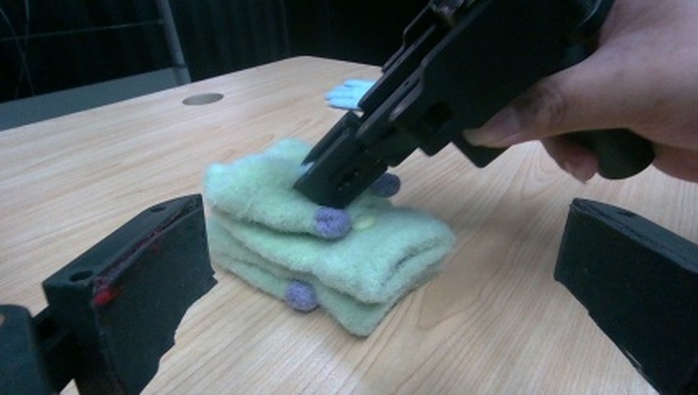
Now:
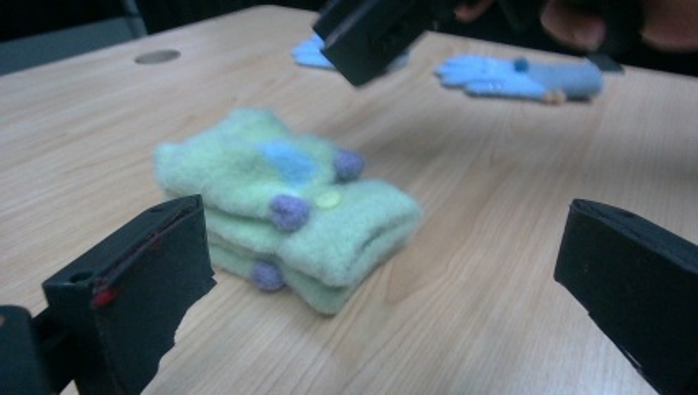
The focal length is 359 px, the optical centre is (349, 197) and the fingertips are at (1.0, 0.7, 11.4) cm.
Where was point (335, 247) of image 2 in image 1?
[370, 263]
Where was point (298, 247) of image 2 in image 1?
[334, 264]
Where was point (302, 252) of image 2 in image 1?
[337, 268]
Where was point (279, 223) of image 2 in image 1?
[323, 230]
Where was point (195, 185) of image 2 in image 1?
[243, 201]
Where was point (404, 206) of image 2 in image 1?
[436, 229]
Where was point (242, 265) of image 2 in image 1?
[278, 285]
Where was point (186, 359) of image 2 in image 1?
[220, 373]
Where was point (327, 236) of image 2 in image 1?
[362, 253]
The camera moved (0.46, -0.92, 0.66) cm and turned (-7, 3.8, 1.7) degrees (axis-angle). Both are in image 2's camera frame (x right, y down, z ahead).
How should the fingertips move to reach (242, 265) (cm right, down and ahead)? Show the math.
In image 1: (278, 285)
Lens distortion: small
With the camera's turn undone = (278, 285) rotated by (7, -3.8, -1.7) degrees = (257, 243)
Shift in y = 243 - 265 = -22 px
Pixels from centre = 243 - 197 = 46 px
Depth = (focal length · move down - pixels from centre · move ahead) / shift = (359 · (-0.92) - 46 · 0.66) / (-22) = (-330.28 - 30.36) / (-22) = -360.64 / (-22) = 16.4 cm
Right of the camera = (x - centre x) · depth / focal length = (242 - 349) · 16.4 / 359 = -4.9 cm
Down from the camera = (y - centre y) · depth / focal length = (265 - 197) · 16.4 / 359 = 3.1 cm
Offset = (right, down, depth) - fingertips = (-4.9, 3.1, 16.4) - (1.0, 0.7, 11.4) = (-5.9, 2.4, 5.0) cm
Between the fingers? no
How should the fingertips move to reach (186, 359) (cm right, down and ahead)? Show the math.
In image 1: (220, 373)
Lens distortion: small
With the camera's turn undone = (220, 373) rotated by (7, -3.8, -1.7) degrees = (204, 329)
Shift in y = 329 - 359 = -30 px
Pixels from centre = 329 - 197 = 132 px
Depth = (focal length · move down - pixels from centre · move ahead) / shift = (359 · (-0.92) - 132 · 0.66) / (-30) = (-330.28 - 87.12) / (-30) = -417.4 / (-30) = 13.9 cm
Right of the camera = (x - centre x) · depth / focal length = (186 - 349) · 13.9 / 359 = -6.3 cm
Down from the camera = (y - centre y) · depth / focal length = (359 - 197) · 13.9 / 359 = 6.3 cm
Offset = (right, down, depth) - fingertips = (-6.3, 6.3, 13.9) - (1.0, 0.7, 11.4) = (-7.3, 5.6, 2.5) cm
Between the fingers? no
